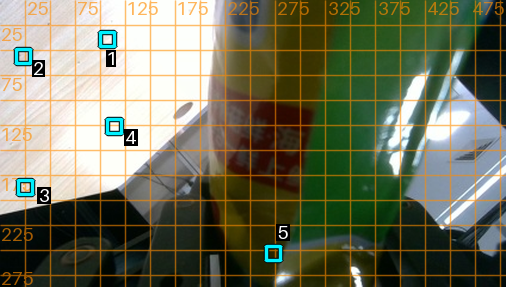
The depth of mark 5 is 0.061 m.
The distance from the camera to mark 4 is 0.396 m.
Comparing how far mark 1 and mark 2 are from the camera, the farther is mark 1.
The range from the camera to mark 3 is 0.363 m.
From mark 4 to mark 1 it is 0.180 m.
